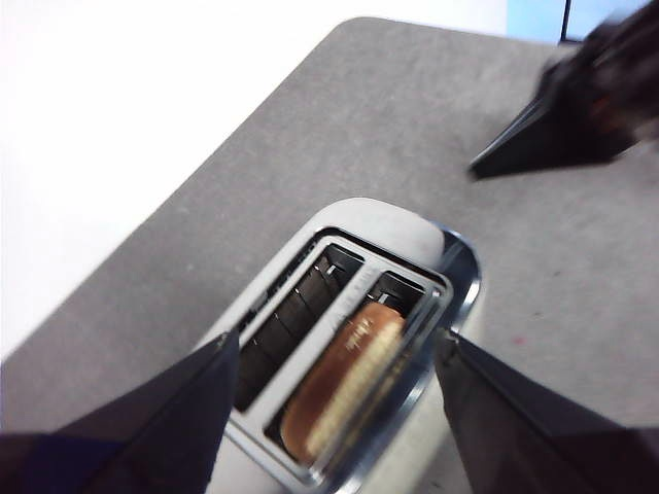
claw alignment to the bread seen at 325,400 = left by 7 mm / down by 116 mm
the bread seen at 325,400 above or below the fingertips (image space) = below
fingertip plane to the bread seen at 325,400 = 120 mm
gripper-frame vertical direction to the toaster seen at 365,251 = down
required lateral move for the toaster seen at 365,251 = right
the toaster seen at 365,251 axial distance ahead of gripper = 221 mm
